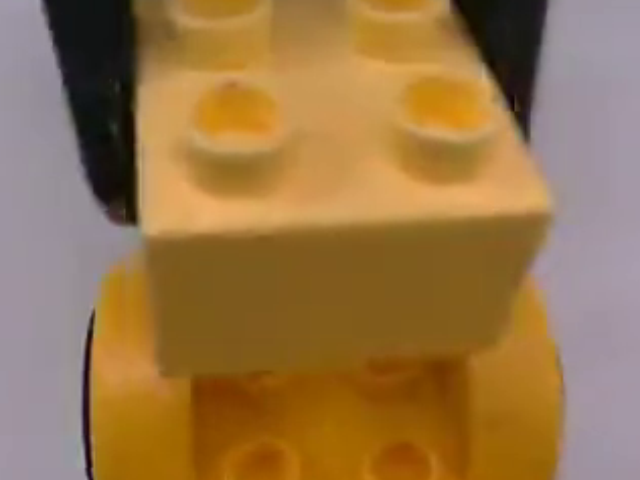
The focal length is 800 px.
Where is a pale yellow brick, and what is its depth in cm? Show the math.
Position in the image: (327, 171)
Opposite edges: (135, 180), (532, 156)
Span in pixels = √((532 - 135)² + (180 - 156)²) = 398 px
Real span ≈ 3.2 cm
Distance from the camera = focal length · real span / span in pixels = 800 · 3.2 / 398 = 6.4 cm
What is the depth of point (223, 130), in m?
0.07
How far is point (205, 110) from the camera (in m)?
0.07
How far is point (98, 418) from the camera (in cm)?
8.4
